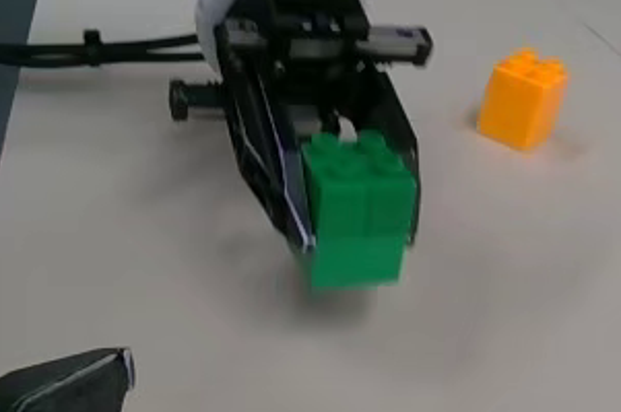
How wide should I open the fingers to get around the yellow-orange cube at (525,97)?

~1.6 in

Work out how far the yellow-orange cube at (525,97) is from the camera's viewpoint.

~16.0 in

